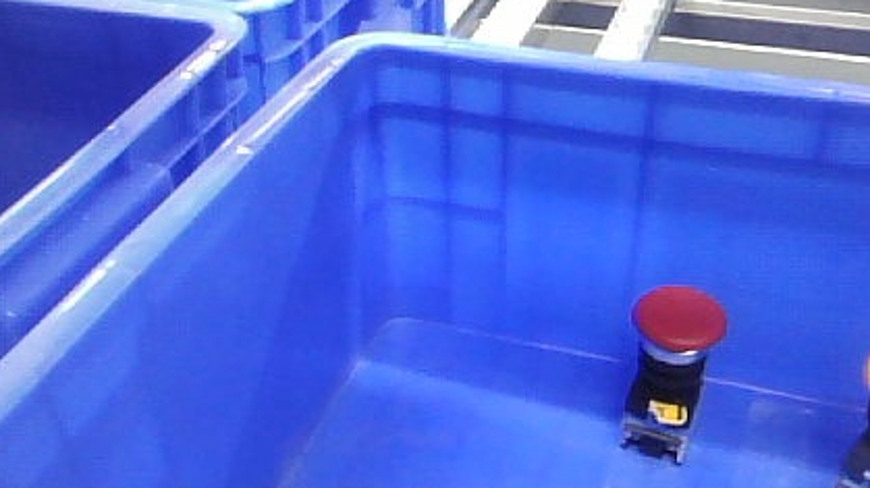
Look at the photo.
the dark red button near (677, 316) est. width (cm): 3.6
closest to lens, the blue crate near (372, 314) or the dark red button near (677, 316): dark red button
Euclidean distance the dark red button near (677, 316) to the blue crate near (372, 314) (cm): 16.3
